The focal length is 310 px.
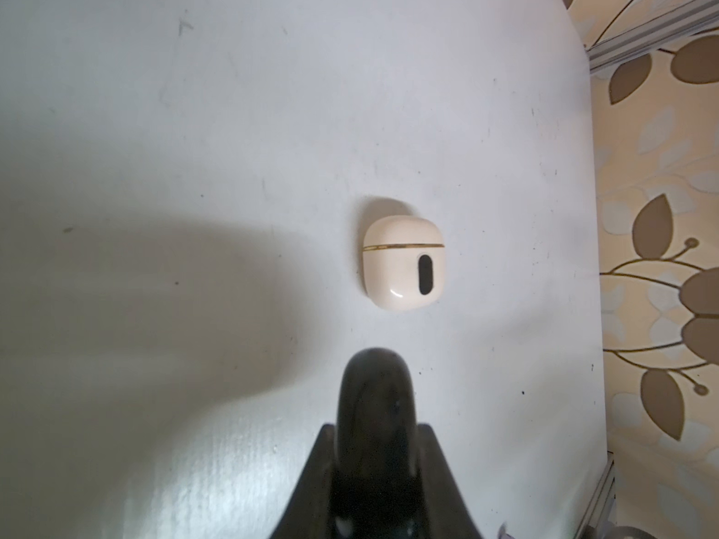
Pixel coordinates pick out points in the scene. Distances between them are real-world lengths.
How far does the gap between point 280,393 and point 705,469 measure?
0.748 metres

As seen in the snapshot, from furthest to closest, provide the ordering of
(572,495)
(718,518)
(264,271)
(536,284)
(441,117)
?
(718,518) → (572,495) → (536,284) → (441,117) → (264,271)

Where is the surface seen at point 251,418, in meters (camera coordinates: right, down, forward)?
(-0.040, 0.051, 0.116)

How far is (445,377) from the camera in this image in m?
0.199

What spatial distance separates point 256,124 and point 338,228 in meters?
0.051

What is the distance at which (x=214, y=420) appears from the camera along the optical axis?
0.109m

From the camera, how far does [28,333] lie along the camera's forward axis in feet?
0.267

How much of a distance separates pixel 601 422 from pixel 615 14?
0.656 metres

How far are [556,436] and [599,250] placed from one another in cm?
41.6

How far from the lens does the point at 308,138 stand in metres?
0.136

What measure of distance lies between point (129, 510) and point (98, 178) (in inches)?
3.51

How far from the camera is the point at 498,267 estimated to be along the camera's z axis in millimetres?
259

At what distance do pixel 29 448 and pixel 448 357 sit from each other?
187mm

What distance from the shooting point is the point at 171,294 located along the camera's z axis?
0.101 metres

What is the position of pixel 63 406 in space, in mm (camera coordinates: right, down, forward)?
(-77, 33, 85)

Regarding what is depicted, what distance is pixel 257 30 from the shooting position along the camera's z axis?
12.3 centimetres

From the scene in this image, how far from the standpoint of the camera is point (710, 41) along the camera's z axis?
48.1 cm

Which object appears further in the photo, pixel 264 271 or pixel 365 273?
pixel 365 273

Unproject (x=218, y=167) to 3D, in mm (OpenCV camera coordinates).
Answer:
(-49, -34, 111)

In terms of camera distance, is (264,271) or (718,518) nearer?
(264,271)

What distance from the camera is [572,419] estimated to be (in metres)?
0.389

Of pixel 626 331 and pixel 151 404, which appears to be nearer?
pixel 151 404

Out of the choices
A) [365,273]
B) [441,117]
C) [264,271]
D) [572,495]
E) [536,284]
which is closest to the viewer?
[264,271]
